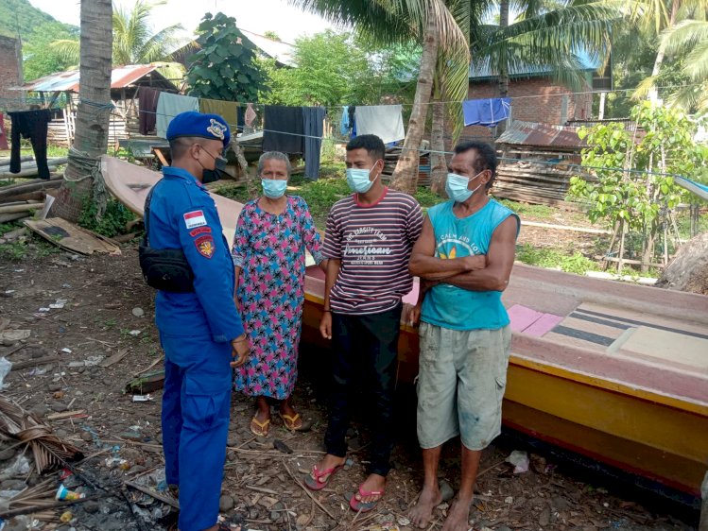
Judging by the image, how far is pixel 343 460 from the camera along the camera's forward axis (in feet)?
9.50

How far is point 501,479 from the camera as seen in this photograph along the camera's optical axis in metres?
2.91

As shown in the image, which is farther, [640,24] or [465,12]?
[640,24]

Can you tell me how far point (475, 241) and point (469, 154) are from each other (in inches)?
15.4

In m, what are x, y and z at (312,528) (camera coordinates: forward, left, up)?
(2.52, 0.20, -1.24)

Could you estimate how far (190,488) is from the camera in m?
2.20

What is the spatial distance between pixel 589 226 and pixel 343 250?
8.71 meters

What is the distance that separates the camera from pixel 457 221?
7.94 feet

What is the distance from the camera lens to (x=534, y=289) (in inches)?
160

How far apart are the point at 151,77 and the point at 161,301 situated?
19.9 metres

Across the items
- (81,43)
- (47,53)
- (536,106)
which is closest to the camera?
(81,43)

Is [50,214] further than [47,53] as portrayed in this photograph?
No

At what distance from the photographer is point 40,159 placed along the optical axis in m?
6.34

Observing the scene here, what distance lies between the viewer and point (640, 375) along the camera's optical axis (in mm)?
2380

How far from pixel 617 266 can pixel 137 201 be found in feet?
19.2

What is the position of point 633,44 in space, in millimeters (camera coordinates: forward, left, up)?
(23260, -12194, 9619)

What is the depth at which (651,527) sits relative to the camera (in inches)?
101

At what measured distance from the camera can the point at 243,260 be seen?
2.96 meters

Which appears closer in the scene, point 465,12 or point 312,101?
point 465,12

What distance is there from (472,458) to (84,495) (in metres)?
1.84

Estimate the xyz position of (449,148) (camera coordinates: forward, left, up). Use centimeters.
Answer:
(1736, -311, 380)

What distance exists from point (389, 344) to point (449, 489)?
0.86 m

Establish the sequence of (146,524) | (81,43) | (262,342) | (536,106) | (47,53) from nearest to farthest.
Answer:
(146,524)
(262,342)
(81,43)
(536,106)
(47,53)
